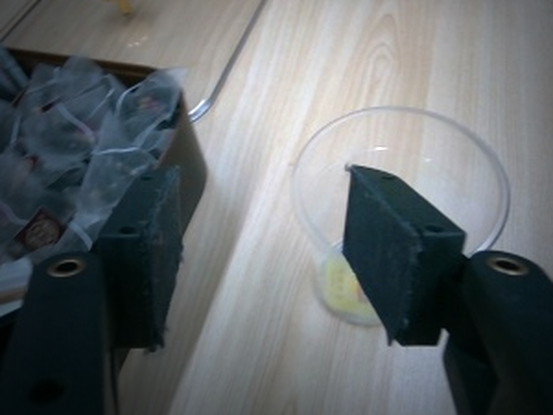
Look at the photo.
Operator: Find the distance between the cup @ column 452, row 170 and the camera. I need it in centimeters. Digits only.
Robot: 25.6
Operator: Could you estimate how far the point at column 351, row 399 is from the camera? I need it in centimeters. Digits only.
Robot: 19.2
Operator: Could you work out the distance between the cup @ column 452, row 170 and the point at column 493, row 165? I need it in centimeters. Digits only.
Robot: 2.4
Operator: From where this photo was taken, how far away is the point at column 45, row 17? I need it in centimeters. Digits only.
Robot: 38.1
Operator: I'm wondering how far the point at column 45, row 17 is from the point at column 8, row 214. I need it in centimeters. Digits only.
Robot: 29.9
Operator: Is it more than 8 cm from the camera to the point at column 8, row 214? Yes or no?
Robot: Yes
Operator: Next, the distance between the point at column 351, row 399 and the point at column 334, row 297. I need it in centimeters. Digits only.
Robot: 4.8
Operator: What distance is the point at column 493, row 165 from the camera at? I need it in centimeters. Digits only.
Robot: 25.5
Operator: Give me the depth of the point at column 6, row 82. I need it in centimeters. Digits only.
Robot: 24.6
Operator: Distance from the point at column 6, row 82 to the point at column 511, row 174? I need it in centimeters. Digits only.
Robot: 32.3
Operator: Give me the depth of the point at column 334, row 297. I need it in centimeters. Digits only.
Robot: 20.8
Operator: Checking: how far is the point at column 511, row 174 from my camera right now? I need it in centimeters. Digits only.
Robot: 25.1
